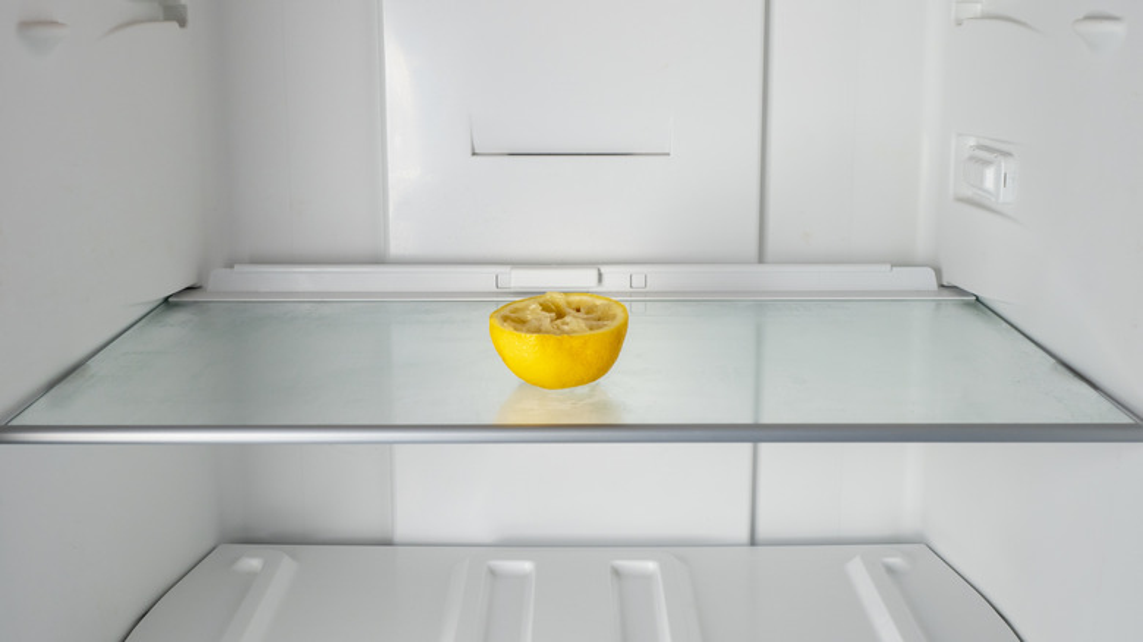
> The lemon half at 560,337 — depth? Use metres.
In camera coordinates, the lemon half at 560,337 has a depth of 0.742 m.
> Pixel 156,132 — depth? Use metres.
In camera coordinates, pixel 156,132 has a depth of 0.865 m.
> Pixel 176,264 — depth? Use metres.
In camera coordinates, pixel 176,264 has a depth of 0.895 m.
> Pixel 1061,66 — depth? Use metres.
In camera coordinates, pixel 1061,66 has a depth of 0.780 m.
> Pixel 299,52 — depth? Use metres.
In camera coordinates, pixel 299,52 has a depth of 0.941 m.
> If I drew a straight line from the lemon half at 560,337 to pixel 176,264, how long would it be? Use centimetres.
Straight-line distance, the lemon half at 560,337 to pixel 176,264: 25.6 cm.
